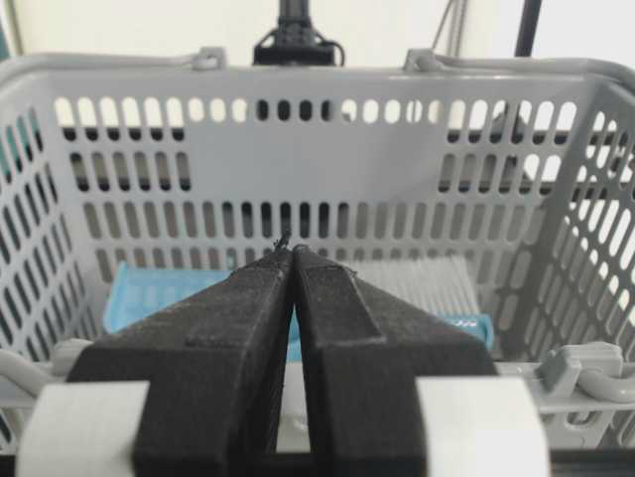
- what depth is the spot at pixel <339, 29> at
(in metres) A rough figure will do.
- 0.97 metres or so.
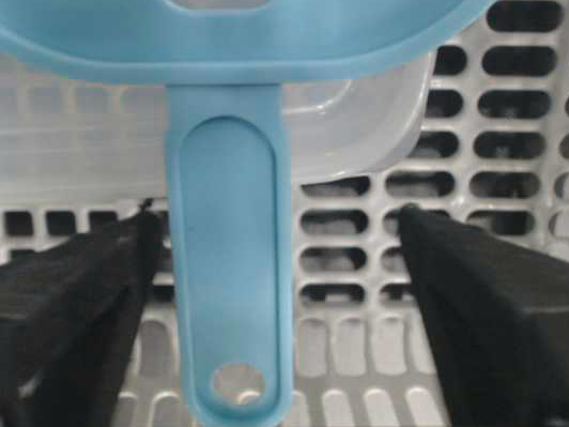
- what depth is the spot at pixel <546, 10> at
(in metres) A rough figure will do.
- 0.21 metres or so.
